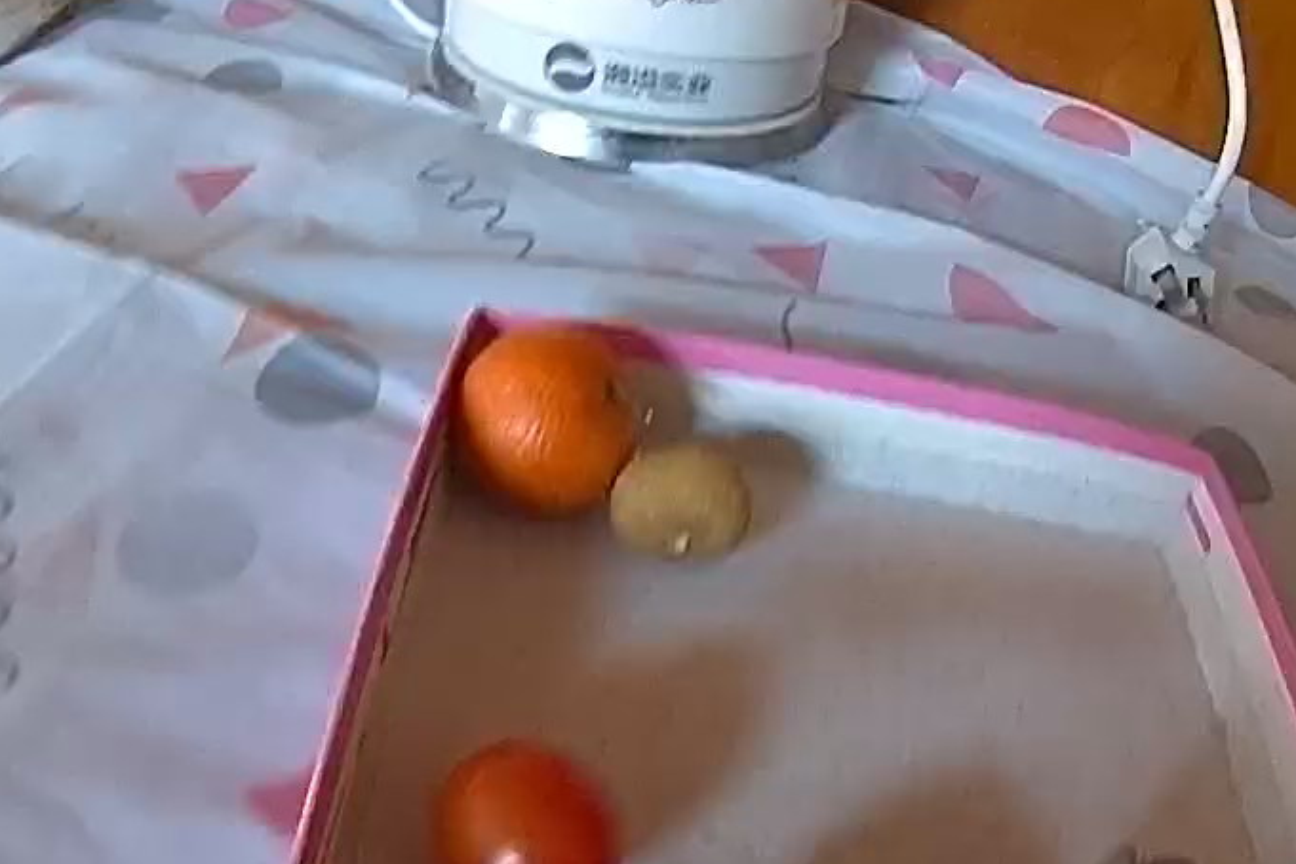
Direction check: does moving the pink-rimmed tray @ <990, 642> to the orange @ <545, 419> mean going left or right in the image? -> Left.
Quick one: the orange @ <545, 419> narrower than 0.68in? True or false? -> False.
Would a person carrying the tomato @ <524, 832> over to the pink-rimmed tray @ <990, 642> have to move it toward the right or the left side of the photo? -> Right.
